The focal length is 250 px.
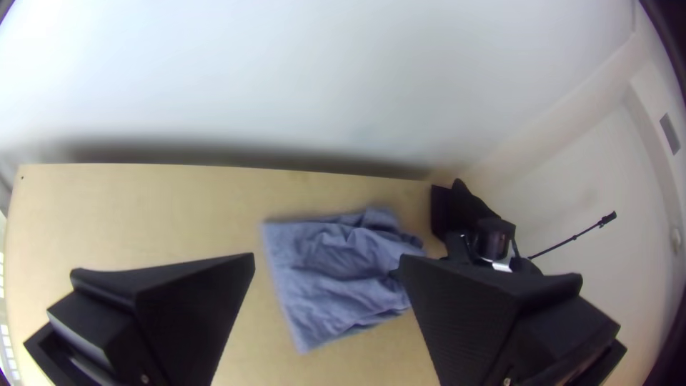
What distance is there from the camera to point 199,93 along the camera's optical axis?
1.214 feet

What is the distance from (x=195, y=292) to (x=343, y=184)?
479mm

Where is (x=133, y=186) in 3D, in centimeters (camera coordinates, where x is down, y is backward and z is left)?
(-1.7, -30.4, 30.5)

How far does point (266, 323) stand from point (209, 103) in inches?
15.36

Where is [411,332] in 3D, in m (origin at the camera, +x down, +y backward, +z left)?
(0.281, -0.436, -0.178)

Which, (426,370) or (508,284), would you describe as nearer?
(508,284)

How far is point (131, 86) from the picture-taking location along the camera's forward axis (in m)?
0.296

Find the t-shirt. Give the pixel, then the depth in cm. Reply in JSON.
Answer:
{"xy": [336, 278], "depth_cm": 41.1}

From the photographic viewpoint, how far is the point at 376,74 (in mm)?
438

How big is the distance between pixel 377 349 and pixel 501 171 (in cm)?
134.0

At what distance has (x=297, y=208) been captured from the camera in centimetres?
44.5

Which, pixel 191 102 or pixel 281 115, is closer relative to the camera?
pixel 191 102

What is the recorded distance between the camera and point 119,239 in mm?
261

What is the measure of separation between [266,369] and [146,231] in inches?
10.55

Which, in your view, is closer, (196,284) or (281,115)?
(196,284)

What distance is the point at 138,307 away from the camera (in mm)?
38

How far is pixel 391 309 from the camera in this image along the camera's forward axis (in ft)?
1.407

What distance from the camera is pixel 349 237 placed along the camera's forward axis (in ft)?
1.501
